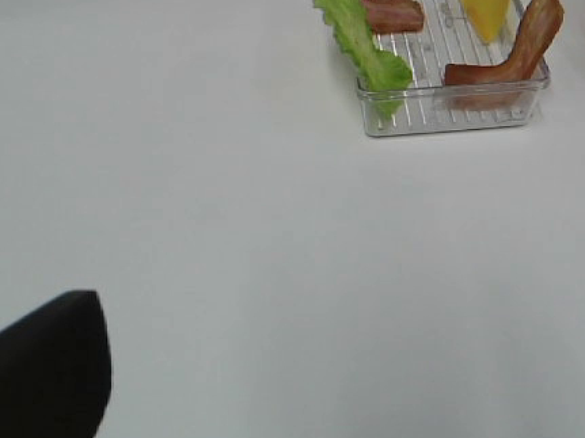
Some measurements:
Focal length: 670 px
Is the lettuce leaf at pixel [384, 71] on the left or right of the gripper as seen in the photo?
right
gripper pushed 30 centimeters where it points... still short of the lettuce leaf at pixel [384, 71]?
yes
